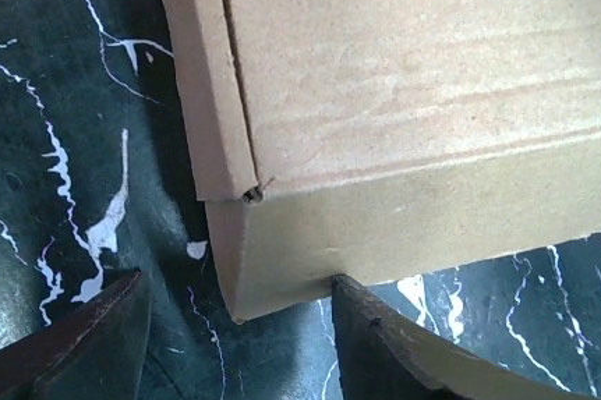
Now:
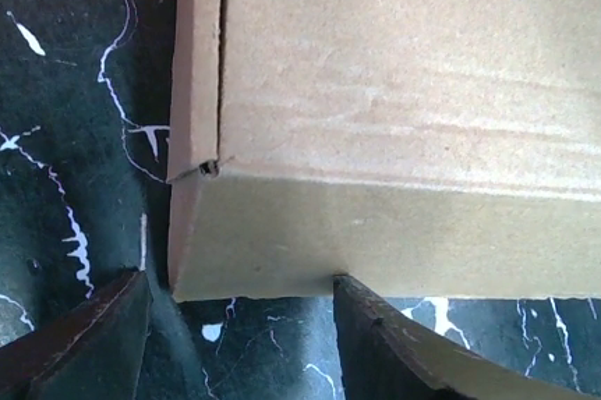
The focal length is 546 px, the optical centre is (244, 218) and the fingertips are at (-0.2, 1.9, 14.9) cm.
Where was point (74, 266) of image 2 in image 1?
[55, 182]
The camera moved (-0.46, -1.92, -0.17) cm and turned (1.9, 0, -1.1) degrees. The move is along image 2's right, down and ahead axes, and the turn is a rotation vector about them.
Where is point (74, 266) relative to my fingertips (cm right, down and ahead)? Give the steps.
Match in image 1: (55, 182)
Lens distortion: small
Without the rotation = (55, 182) rotated by (-1.9, 0, 1.1) degrees = (56, 197)
Shift in y = 197 - 266 = -69 px
Pixels from centre = 197 - 218 = -21 px
Depth = (focal length * move down - pixels from centre * move ahead) / shift = (546 * (-1.92) - (-21) * (-0.17)) / (-69) = (-1048.32 - 3.57) / (-69) = -1051.89 / (-69) = 15.2 cm
Right of the camera = (x - centre x) * depth / focal length = (74 - 244) * 15.2 / 546 = -4.7 cm
Down from the camera = (y - centre y) * depth / focal length = (266 - 218) * 15.2 / 546 = 1.3 cm
From the fingertips = (right, down, depth) - fingertips = (-4.7, 1.3, 15.2) - (-0.2, 1.9, 14.9) = (-4.5, -0.6, 0.3) cm
Between the fingers? maybe
